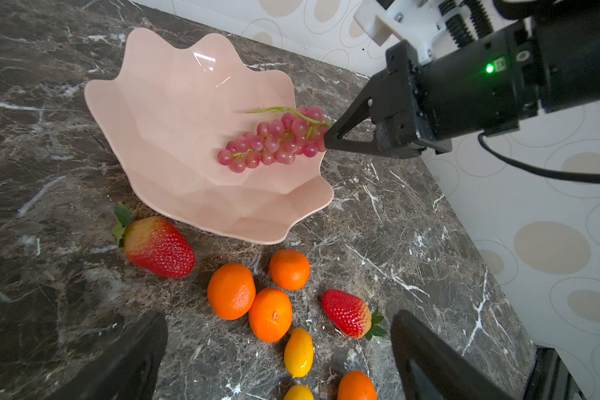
Question: Viewed in portrait after an anticlockwise quarter-turn, does the glossy pale pink scalloped bowl @ (x=164, y=112) lie toward the top or bottom?
Answer: bottom

Question: Is the horizontal gap from the glossy pale pink scalloped bowl @ (x=164, y=112) to the right edge bigger than half the image width?
Answer: yes

